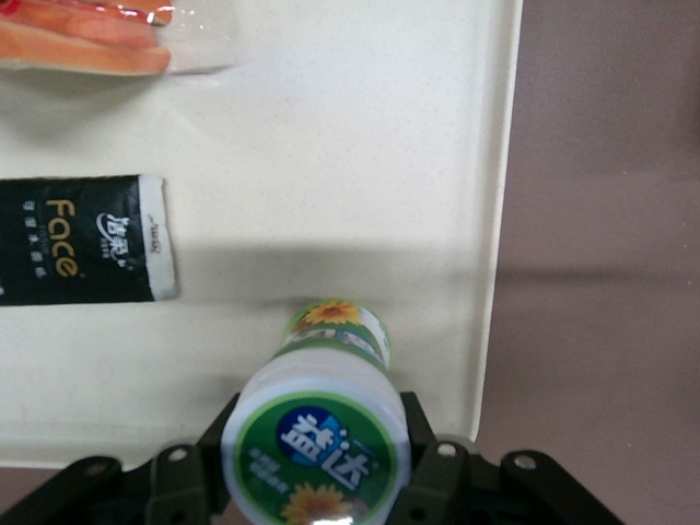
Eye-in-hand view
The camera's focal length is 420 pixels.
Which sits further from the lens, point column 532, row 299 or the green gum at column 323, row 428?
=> Point column 532, row 299 is further.
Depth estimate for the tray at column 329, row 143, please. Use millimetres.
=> It's about 189 millimetres away.
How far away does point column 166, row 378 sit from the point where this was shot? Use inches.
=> Its depth is about 8.3 inches.
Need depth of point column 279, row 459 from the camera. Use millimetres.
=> Its depth is about 119 millimetres.
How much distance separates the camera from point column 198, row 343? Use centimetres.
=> The camera is 20.7 centimetres from point column 198, row 343.
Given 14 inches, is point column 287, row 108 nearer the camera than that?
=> Yes.
